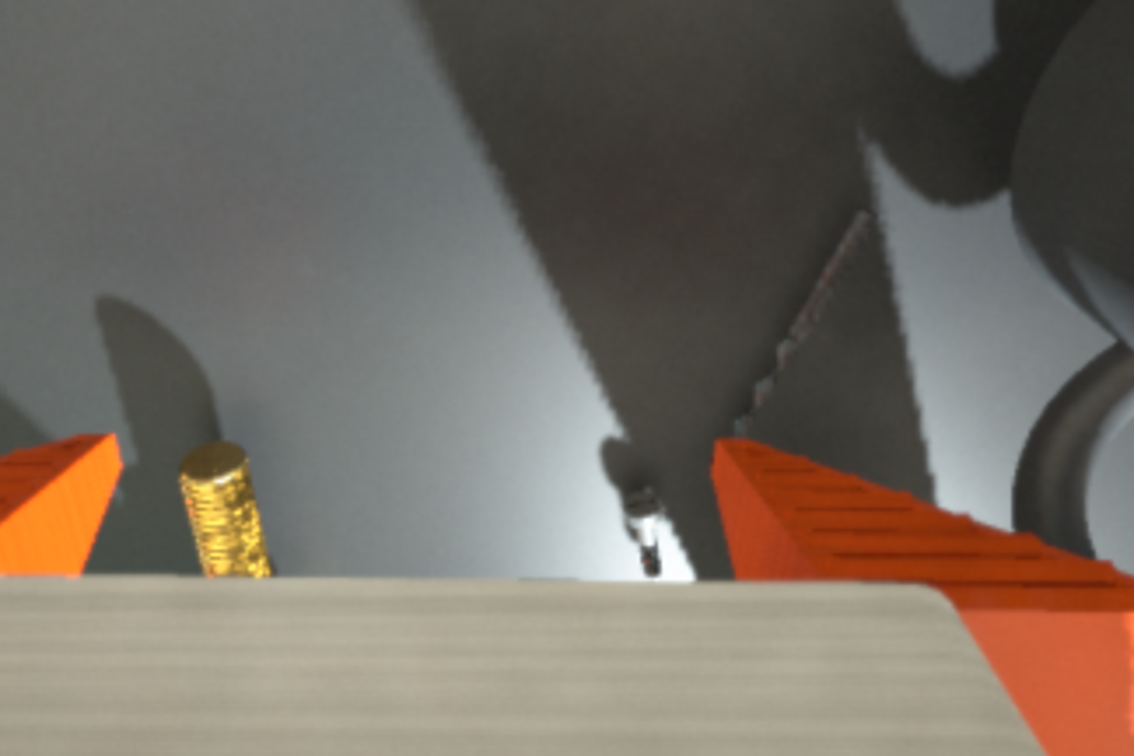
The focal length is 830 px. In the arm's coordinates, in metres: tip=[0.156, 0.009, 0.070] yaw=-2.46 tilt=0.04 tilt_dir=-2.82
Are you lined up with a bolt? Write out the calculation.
Bolt: at (225, 512)
Going straight down, the gripper lands at: (421, 351)
Gap right in the picture ≈ -0.035 m
Gap up in the picture ≈ -0.024 m
Picture right, in the arm's axes = (cos(yaw), sin(yaw)) = (cos(-2.46), sin(-2.46)) = (-0.777, -0.630)
Picture up, in the arm's axes = (-sin(yaw), cos(yaw)) = (0.630, -0.777)
Move = gap right × picture right + gap up × picture up = -0.035 × (-0.777, -0.630) + (-0.024) × (0.630, -0.777) = (0.012, 0.041) m
Goal = tip + move = (0.156, 0.009) + (0.012, 0.041) = (0.168, 0.050) m
Distance to move = √(0.012² + 0.041²) = 0.043 m
Lined up (within 0.02 m)? 0.043 ≥ 0.02, so no
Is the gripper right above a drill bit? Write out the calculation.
Drill bit: at (806, 316)
Going straight down, the gripper lands at: (421, 351)
Gap right in the picture ≈ 0.067 m
Gap up in the picture ≈ 0.008 m
Picture right, in the arm's axes = (cos(yaw), sin(yaw)) = (cos(-2.46), sin(-2.46)) = (-0.777, -0.630)
Picture up, in the arm's axes = (-sin(yaw), cos(yaw)) = (0.630, -0.777)
Move = gap right × picture right + gap up × picture up = 0.067 × (-0.777, -0.630) + 0.008 × (0.630, -0.777) = (-0.047, -0.048) m
Goal = tip + move = (0.156, 0.009) + (-0.047, -0.048) = (0.109, -0.039) m
Distance to move = √((-0.047)² + (-0.048)²) = 0.067 m
Lined up (within 0.02 m)? 0.067 ≥ 0.02, so no
